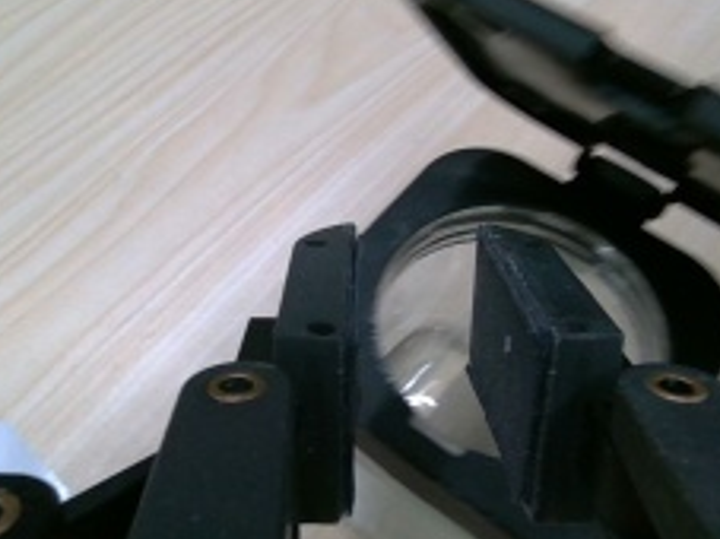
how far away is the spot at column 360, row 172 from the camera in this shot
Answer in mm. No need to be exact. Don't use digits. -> two hundred sixty millimetres
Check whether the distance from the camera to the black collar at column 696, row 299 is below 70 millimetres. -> no
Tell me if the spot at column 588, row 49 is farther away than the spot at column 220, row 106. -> no
